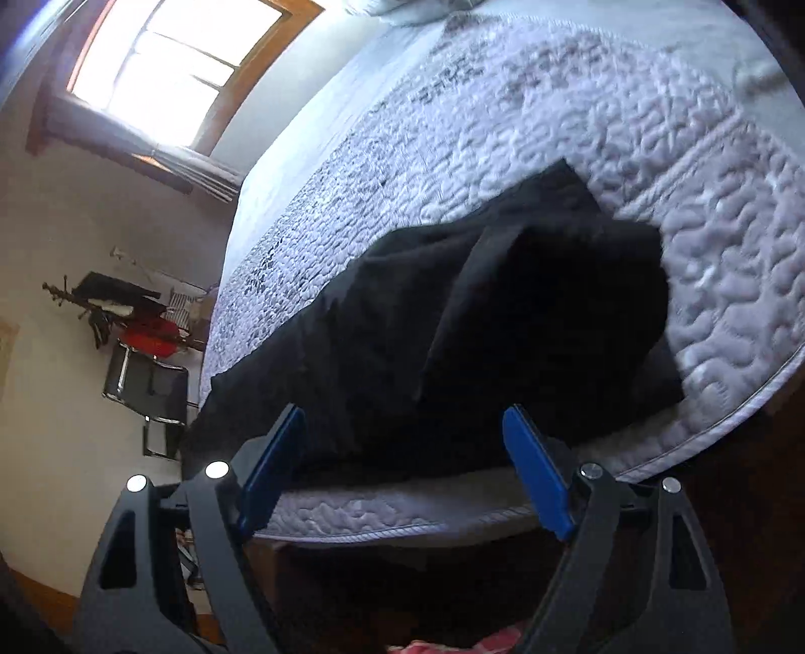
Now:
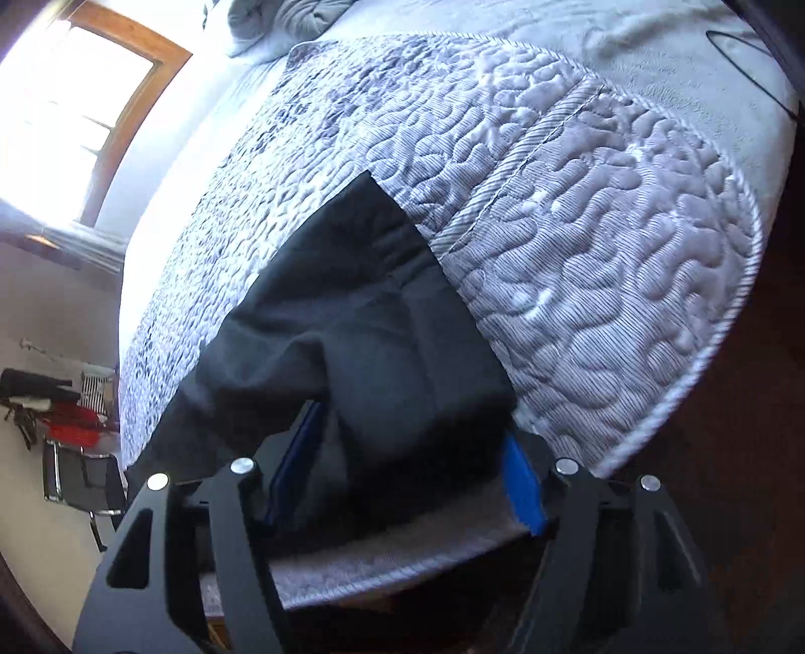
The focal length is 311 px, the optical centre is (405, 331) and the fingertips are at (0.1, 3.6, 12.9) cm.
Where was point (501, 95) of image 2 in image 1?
[677, 106]
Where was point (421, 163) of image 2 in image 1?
[613, 144]
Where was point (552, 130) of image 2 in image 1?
[715, 145]
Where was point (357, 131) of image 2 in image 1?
[547, 102]
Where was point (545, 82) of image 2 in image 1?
[708, 105]
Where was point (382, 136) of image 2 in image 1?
[575, 112]
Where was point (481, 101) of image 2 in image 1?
[661, 107]
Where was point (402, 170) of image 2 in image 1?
[596, 145]
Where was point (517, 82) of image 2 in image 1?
[689, 98]
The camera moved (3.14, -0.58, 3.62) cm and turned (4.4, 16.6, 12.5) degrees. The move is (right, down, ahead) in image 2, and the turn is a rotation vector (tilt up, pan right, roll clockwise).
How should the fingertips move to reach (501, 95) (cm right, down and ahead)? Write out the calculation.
In image 1: (677, 106)
Lens distortion: too large to triangulate
Depth by eye ≈ 17.9 cm
Right of the camera ≈ 7.4 cm
Down from the camera ≈ -18.1 cm
Offset = (right, down, depth) - fingertips = (7.4, -18.1, 17.9) - (0.1, 3.6, 12.9) = (7.3, -21.7, 5.0) cm
Would closing now pinch that exact spot? no
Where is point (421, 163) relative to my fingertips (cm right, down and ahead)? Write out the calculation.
In image 1: (613, 144)
Lens distortion: too large to triangulate
Depth by eye ≈ 20.4 cm
Right of the camera ≈ 1.2 cm
Down from the camera ≈ -12.3 cm
Offset = (right, down, depth) - fingertips = (1.2, -12.3, 20.4) - (0.1, 3.6, 12.9) = (1.1, -15.9, 7.5) cm
Would closing now pinch that exact spot? no
